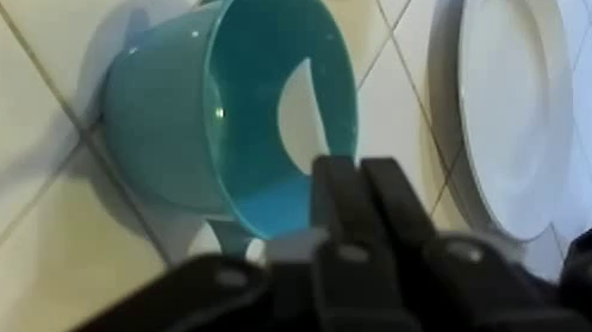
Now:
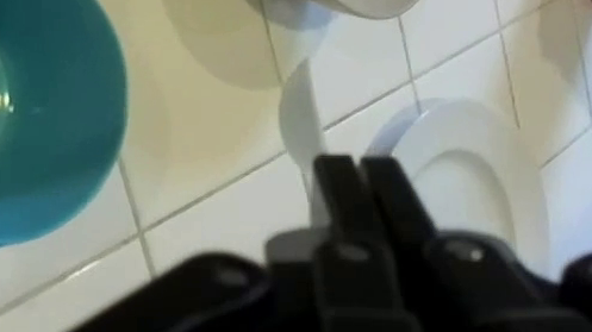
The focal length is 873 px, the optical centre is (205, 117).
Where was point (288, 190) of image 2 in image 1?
[395, 76]
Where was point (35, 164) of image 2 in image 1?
[273, 146]
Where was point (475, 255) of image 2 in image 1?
on the gripper
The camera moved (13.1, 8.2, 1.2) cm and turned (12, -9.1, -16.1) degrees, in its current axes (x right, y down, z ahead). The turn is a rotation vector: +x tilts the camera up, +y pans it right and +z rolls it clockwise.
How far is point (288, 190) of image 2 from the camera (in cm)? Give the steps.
Same point in image 1: (395, 76)
Lens distortion: small
Without the rotation = (395, 76) rotated by (-12, 9.1, 16.1) degrees = (528, 340)
Parallax in x = 528 - 288 = 240 px
Pixels from centre = 528 - 205 = 323 px
Depth = (focal length * move right - pixels from centre * move ahead) / parallax = (873 * 13.1 - 323 * 1.2) / 240 = (11436.3 - 387.6) / 240 = 11048.7 / 240 = 46.0 cm
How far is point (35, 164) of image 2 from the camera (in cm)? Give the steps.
Same point in image 1: (273, 146)
Lens distortion: small
Without the rotation = (273, 146) rotated by (-12, 9.1, 16.1) degrees = (381, 373)
Parallax in x = 381 - 35 = 346 px
Pixels from centre = 381 - 205 = 176 px
Depth = (focal length * move right - pixels from centre * move ahead) / parallax = (873 * 13.1 - 176 * 1.2) / 346 = (11436.3 - 211.2) / 346 = 11225.1 / 346 = 32.4 cm
